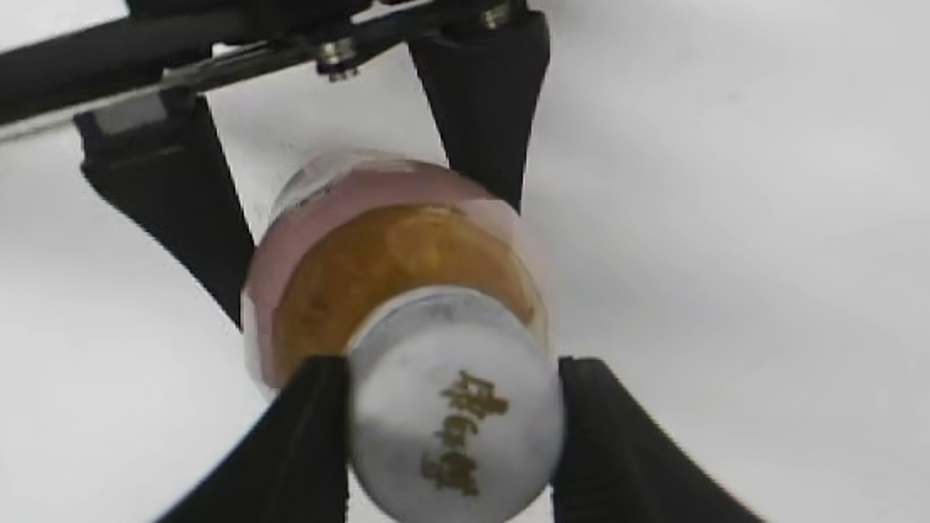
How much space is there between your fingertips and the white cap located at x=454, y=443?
9 mm

